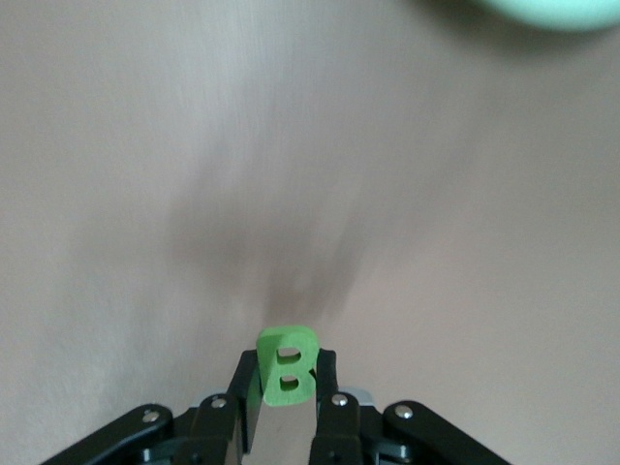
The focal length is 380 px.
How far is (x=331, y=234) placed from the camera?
0.629ft

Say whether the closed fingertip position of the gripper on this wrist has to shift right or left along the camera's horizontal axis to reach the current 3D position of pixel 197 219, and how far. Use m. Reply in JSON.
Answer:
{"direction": "left", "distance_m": 0.043}

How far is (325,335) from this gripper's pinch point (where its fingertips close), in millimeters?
41

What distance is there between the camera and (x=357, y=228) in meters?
0.194

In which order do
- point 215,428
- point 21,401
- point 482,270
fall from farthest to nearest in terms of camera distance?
1. point 482,270
2. point 21,401
3. point 215,428

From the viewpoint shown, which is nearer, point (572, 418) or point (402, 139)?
point (402, 139)

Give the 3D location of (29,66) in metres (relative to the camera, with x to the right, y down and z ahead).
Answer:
(-0.117, -0.069, 0.154)

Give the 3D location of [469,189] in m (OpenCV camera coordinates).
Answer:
(0.085, -0.024, 0.203)

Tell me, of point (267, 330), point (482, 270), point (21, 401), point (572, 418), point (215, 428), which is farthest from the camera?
point (572, 418)

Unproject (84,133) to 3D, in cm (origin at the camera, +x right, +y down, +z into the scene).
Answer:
(-9.9, -4.4, 16.2)

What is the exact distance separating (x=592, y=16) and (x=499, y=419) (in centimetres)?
22.6

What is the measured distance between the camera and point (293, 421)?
20.4 centimetres

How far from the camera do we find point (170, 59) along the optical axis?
0.537ft

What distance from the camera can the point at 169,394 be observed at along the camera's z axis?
188 mm

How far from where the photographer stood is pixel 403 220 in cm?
19.8

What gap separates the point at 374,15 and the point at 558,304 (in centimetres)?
19.8

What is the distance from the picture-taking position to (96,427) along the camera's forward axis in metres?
0.183

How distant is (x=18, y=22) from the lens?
0.494ft

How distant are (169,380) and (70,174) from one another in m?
0.108

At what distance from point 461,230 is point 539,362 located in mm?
105

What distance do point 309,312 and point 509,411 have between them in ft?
0.488

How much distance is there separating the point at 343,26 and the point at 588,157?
16.0 centimetres

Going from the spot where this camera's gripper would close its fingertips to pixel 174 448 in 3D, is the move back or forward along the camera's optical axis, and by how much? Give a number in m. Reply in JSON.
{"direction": "back", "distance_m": 0.061}

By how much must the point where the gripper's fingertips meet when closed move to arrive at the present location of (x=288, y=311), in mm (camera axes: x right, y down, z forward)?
(-2, -20, 30)

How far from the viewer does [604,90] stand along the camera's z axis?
0.209 metres

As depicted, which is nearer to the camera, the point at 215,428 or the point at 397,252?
the point at 215,428

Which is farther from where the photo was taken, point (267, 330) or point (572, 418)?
point (572, 418)
